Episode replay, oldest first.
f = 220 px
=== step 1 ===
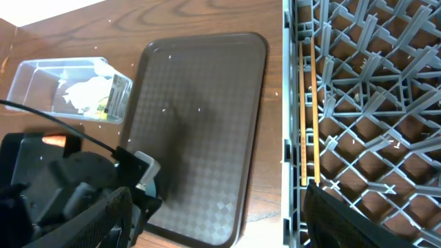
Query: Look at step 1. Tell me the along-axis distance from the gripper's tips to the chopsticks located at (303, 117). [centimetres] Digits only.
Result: 25.5
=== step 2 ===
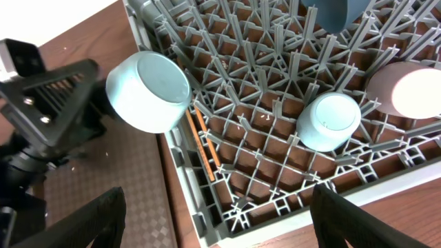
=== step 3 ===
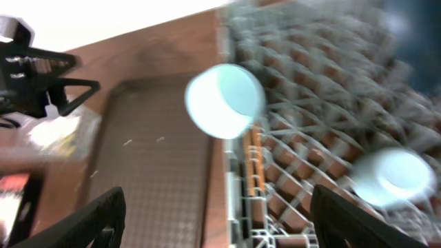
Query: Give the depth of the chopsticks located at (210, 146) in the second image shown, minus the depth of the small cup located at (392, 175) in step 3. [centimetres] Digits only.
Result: 12.6
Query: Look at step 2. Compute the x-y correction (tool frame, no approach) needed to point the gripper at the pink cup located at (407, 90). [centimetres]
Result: right: 21.2, up: 0.1
